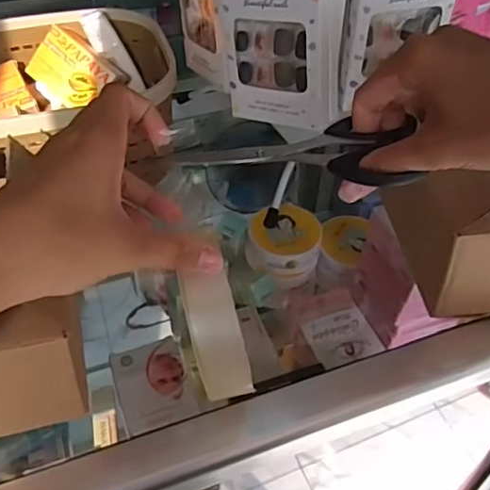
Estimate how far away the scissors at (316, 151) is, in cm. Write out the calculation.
Edge pixels: (175, 152), (422, 175)
Real span parallel to the image plane ≈ 13.6 cm
Span in pixels = √((422 − 175)² + (175 − 152)²) = 248 px
Focal length ≈ 560 px
Depth = focal length × real span ÷ span in pixels = 560 × 13.6 ÷ 248 = 30.7 cm
